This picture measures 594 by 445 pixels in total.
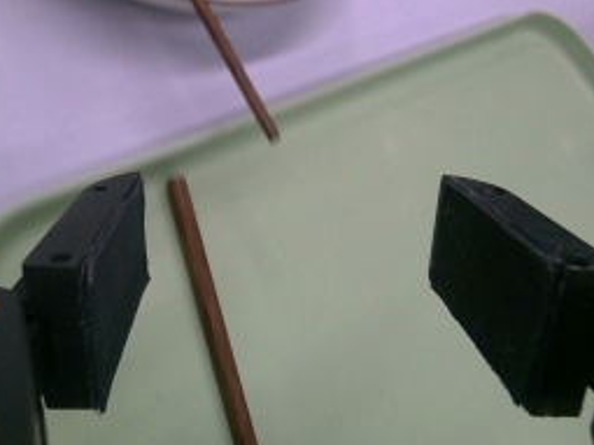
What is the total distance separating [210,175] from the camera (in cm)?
19.0

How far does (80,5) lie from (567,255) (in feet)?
0.636

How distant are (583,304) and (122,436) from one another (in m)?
0.127

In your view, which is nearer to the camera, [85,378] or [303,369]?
[85,378]

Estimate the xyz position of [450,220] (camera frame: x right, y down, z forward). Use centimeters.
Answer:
(3.0, -0.1, 10.3)

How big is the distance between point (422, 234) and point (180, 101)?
0.119 m

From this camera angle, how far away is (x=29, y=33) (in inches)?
7.02

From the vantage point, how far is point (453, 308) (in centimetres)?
10.2

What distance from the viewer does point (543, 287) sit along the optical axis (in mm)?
77

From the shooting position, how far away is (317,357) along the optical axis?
0.186 meters

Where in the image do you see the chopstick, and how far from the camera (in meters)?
(213, 318), 0.169 meters

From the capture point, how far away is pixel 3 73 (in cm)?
16.9

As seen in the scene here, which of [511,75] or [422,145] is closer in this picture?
[422,145]

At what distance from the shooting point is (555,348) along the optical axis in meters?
0.078

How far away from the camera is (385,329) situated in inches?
8.03

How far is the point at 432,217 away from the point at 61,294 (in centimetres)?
19.3

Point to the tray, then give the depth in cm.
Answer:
[352, 273], 20.6 cm

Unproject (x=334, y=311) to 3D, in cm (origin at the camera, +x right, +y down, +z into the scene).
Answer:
(1.4, 3.3, 19.6)

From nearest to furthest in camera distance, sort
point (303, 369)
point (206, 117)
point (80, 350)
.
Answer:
1. point (80, 350)
2. point (303, 369)
3. point (206, 117)
